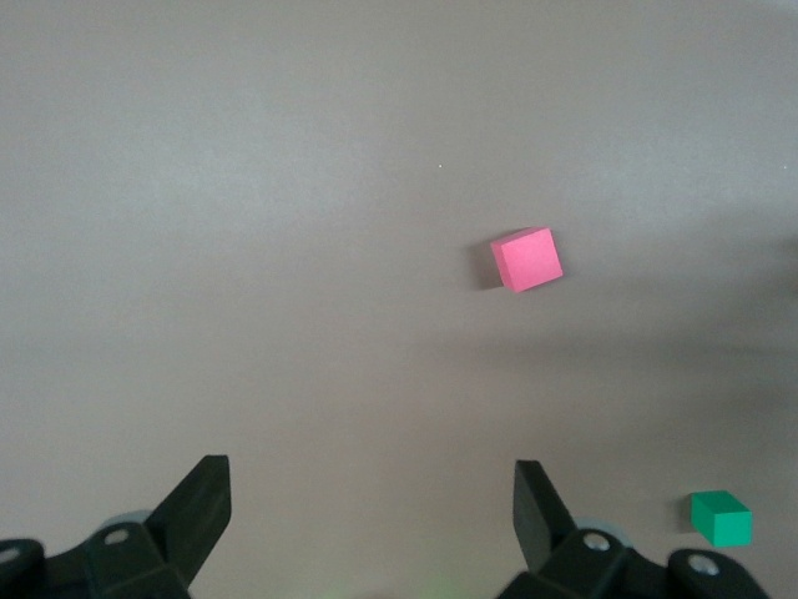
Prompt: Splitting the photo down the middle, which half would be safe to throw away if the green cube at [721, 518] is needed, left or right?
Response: left

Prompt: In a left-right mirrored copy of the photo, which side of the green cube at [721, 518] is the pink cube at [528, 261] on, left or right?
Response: right

